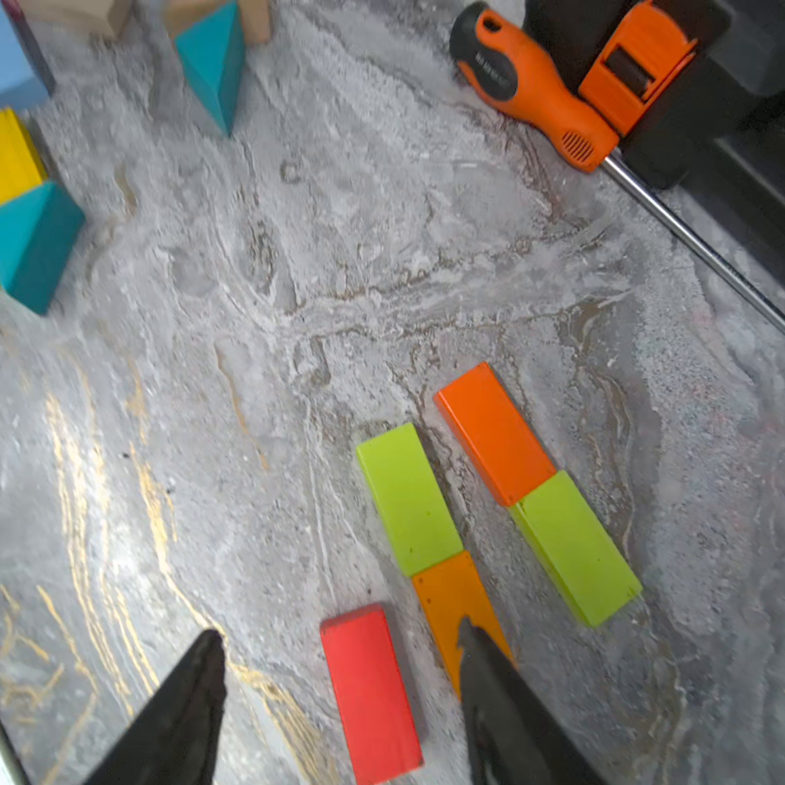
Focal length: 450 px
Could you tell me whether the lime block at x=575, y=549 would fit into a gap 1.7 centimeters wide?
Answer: No.
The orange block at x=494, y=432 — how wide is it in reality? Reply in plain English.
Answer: The span of the orange block at x=494, y=432 from edge to edge is 3.1 centimeters.
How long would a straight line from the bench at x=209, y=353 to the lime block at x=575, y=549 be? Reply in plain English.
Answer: The Euclidean distance from the bench at x=209, y=353 to the lime block at x=575, y=549 measures 19.7 centimeters.
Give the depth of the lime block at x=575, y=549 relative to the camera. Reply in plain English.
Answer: The depth at the lime block at x=575, y=549 is 20.8 centimeters.
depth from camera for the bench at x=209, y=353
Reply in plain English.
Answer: The range from the camera to the bench at x=209, y=353 is 23.3 centimeters.
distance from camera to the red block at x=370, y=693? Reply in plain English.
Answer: From the viewpoint of this photo, the red block at x=370, y=693 is 19.4 centimeters away.
